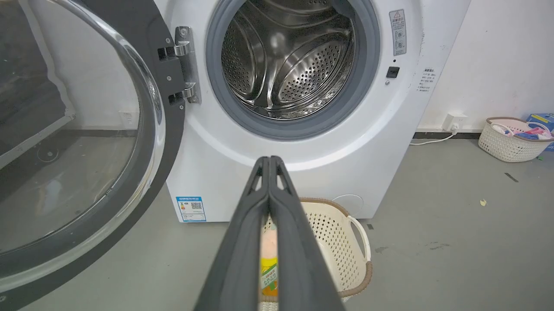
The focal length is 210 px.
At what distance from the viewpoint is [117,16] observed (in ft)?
0.811

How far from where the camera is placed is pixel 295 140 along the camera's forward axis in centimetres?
50.4

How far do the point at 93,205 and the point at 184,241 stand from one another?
35.9 centimetres

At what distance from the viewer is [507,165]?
0.966 m

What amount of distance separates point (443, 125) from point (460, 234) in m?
0.679

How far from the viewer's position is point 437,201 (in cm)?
77.5

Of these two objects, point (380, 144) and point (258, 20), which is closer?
point (380, 144)

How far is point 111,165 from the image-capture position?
0.305 m

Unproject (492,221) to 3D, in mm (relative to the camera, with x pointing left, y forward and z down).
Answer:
(-770, 702, 249)

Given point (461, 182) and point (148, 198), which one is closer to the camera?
point (148, 198)

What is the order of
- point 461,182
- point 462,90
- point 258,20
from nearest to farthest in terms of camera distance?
point 258,20
point 461,182
point 462,90

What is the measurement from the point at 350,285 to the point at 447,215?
0.527m

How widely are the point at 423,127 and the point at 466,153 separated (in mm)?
243

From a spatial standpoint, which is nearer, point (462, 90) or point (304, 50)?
point (304, 50)

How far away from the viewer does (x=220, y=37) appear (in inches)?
14.61

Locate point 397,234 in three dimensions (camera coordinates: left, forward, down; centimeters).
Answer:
(-39.2, 66.0, 26.7)

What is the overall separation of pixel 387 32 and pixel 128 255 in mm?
816

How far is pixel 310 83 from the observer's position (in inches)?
30.49

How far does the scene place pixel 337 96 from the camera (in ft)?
1.596

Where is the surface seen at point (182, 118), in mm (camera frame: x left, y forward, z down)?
(171, 390, -60)

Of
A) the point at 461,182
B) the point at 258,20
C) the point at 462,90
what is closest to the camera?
the point at 258,20

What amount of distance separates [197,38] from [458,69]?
1162mm

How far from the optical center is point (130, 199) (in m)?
0.272
